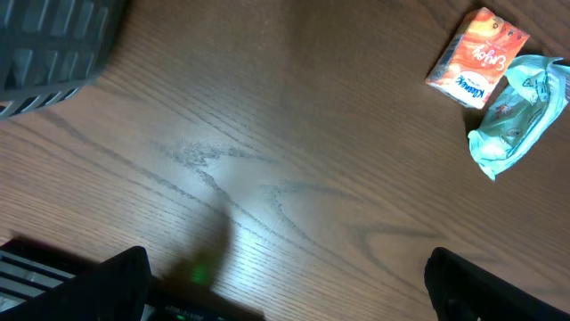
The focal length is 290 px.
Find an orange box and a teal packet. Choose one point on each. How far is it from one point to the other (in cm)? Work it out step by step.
Orange box: at (487, 41), depth ≈ 25.2 cm
Teal packet: at (529, 105), depth ≈ 26.7 cm
Gap across the image ≈ 7.3 cm
Depth gap = 26.7 - 25.2 = 1.5 cm
Distance = sqrt(gap across the image^2 + depth gap^2) = sqrt(7.3^2 + 1.5^2) = 7.5 cm
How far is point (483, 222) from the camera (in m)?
0.336
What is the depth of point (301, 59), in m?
0.280
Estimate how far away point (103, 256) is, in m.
0.336
